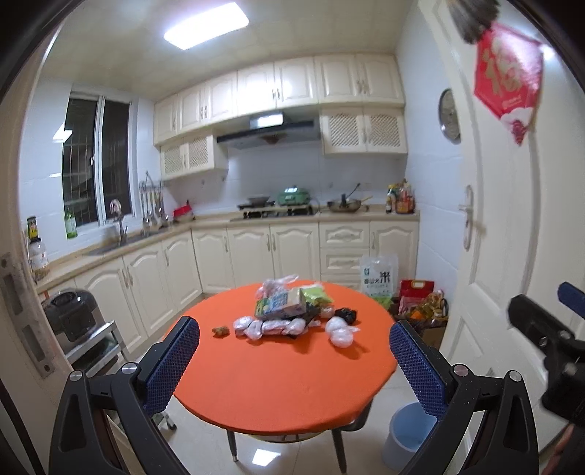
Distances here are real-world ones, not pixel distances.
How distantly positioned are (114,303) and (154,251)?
0.563 meters

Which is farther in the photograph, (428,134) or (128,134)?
(128,134)

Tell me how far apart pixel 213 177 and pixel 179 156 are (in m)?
0.477

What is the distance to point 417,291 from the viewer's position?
4.471ft

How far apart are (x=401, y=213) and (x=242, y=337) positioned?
5.350 feet

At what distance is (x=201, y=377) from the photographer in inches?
14.23

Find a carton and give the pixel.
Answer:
[282, 304]

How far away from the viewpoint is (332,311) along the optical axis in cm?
55.7

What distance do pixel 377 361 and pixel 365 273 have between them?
4.698ft

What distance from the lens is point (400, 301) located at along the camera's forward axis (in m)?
1.469

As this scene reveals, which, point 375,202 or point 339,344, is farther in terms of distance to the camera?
point 375,202

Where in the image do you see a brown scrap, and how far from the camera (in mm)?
(220, 331), 500 mm

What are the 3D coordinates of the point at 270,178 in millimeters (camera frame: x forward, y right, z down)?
(2335, -233, -736)

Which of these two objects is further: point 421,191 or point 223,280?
point 223,280

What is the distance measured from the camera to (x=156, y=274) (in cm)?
165.2

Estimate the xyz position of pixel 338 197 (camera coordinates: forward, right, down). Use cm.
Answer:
(223.6, 45.3, -50.8)

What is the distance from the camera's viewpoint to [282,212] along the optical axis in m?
2.062

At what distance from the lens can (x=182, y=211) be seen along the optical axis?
8.044 feet

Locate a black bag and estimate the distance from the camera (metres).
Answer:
[346, 314], 0.520 metres

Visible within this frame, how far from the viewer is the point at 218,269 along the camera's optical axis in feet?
7.054
